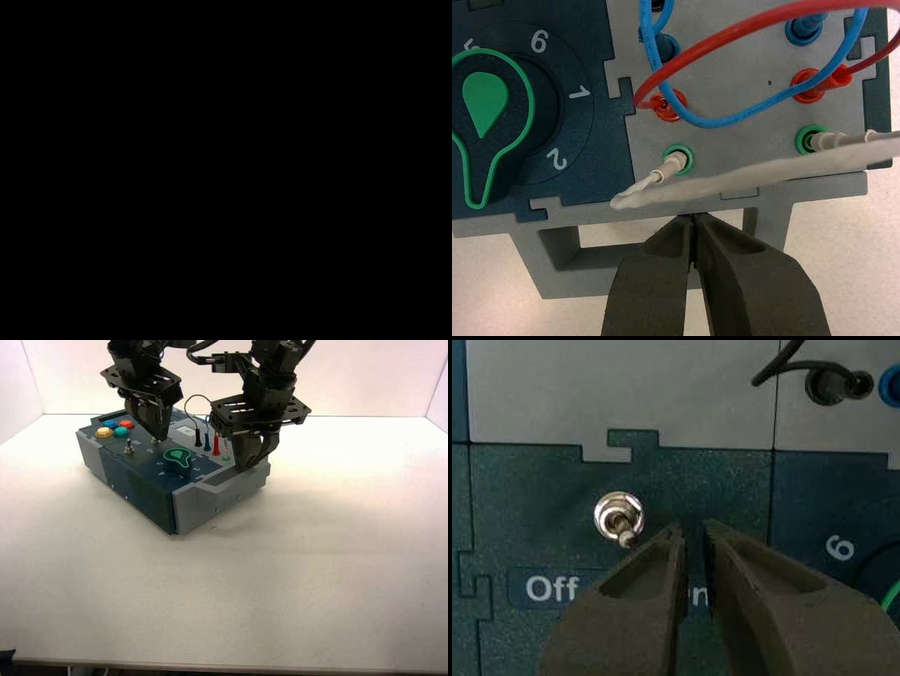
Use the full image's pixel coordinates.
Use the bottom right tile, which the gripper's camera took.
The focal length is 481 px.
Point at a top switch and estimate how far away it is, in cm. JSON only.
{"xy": [615, 519], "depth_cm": 15.9}
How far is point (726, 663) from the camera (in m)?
0.167
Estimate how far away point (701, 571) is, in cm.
16.2
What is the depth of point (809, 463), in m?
0.155
